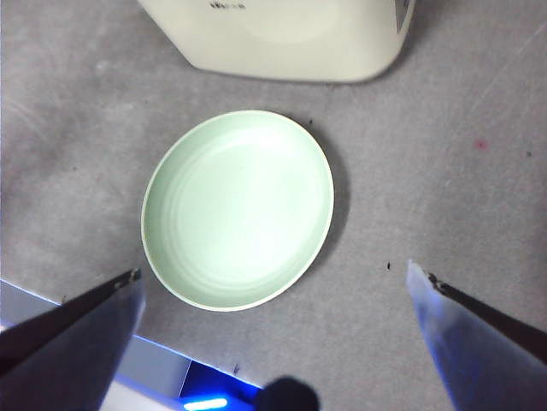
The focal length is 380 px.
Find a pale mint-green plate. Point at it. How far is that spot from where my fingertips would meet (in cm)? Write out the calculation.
Where the fingertips would meet: at (280, 278), depth ≈ 13.4 cm
Pale mint-green plate: at (238, 205), depth ≈ 39.1 cm
Forward = object depth − fingertip depth = 39.1 − 13.4 = 25.7 cm
Right of the fingertips ≈ -4.3 cm
Down from the fingertips ≈ -2.5 cm
Total distance = √(forward² + right² + down²) = √(25.7² + (-4.3)² + (-2.5)²) = 26.2 cm
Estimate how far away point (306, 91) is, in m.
0.410
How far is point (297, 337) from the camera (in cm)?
34.0
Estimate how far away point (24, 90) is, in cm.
55.4
